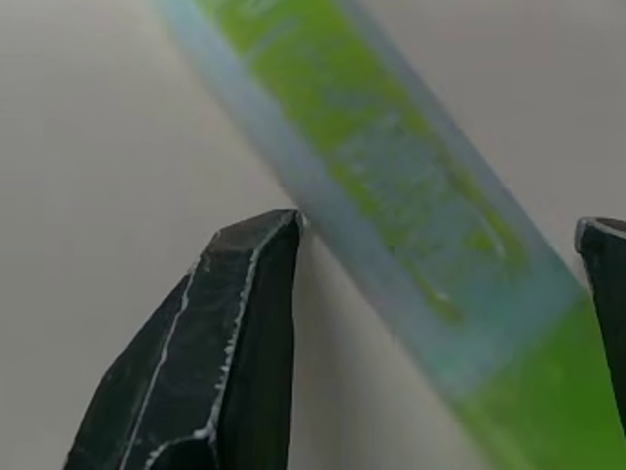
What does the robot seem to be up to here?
Probably grasping or releasing an object
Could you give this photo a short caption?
Green and pale blue object between dark gripper fingers
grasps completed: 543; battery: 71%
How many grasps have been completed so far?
543 grasps have been completed.
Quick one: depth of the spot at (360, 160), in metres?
0.101
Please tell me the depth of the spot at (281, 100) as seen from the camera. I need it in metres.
0.102
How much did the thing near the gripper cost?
Can't tell the price from a photo.
